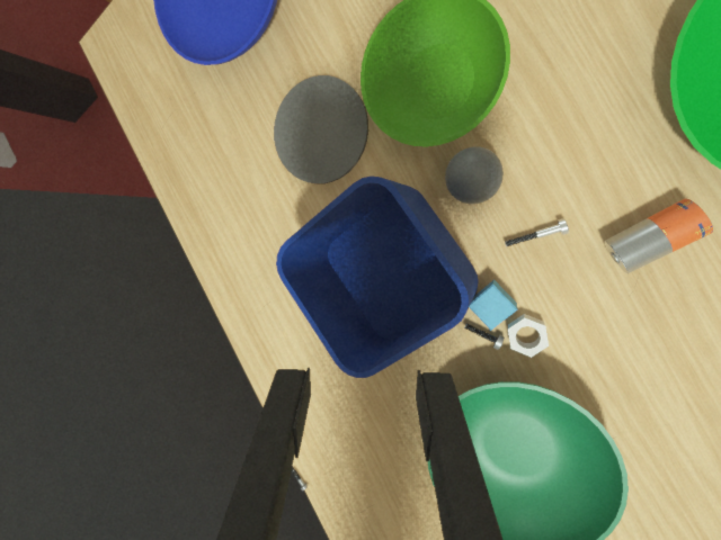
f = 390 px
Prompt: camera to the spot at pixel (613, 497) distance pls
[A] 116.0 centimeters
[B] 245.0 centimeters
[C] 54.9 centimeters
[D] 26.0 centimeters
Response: [D]

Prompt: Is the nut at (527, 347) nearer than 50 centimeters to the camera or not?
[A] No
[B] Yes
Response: [B]

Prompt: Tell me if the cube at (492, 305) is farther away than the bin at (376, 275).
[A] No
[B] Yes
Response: [A]

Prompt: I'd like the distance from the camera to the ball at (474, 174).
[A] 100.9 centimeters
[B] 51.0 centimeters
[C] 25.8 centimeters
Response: [C]

